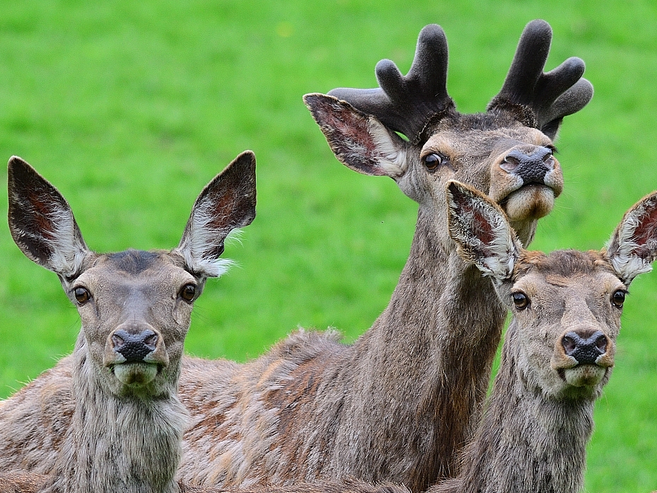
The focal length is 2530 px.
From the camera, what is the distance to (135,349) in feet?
34.6

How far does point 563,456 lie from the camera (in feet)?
36.6

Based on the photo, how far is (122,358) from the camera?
10.6 metres

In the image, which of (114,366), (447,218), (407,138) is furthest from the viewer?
(407,138)

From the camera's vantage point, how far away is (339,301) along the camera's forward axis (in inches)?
927

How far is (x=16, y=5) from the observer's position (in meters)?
34.5

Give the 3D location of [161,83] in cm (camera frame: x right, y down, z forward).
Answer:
(-208, -204, 3157)

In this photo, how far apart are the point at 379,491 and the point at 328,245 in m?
12.8

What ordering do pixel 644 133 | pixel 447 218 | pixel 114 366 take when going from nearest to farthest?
pixel 114 366 → pixel 447 218 → pixel 644 133

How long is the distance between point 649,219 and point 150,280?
2542 millimetres

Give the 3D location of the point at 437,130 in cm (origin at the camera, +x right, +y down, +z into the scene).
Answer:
(62, -66, 1432)

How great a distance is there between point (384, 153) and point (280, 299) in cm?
874

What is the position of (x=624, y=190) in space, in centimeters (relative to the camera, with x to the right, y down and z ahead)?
(318, -60, 2720)

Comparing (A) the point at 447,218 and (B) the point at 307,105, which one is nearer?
(A) the point at 447,218

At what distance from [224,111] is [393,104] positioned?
15.8m

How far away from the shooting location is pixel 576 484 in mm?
11250

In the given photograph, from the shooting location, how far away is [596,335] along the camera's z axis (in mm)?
10531

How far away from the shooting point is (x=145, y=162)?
1114 inches

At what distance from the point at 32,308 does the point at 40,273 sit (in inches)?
45.6

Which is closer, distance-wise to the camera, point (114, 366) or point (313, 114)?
point (114, 366)

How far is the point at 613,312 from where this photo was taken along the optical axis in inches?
439

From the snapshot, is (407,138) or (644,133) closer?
(407,138)

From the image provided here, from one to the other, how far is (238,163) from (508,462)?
2249 millimetres
